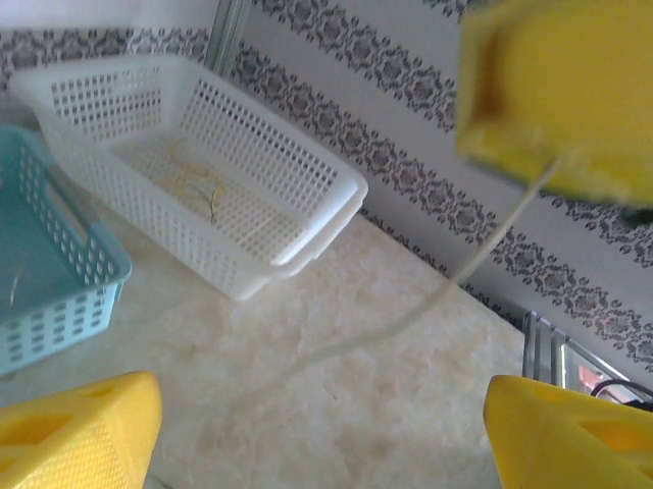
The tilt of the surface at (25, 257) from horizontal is 1 degree.
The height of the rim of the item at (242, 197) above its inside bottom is 10.0 cm.
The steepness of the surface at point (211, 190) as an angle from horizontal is 1 degree.
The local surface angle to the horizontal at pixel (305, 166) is 77 degrees.
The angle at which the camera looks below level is 37 degrees.
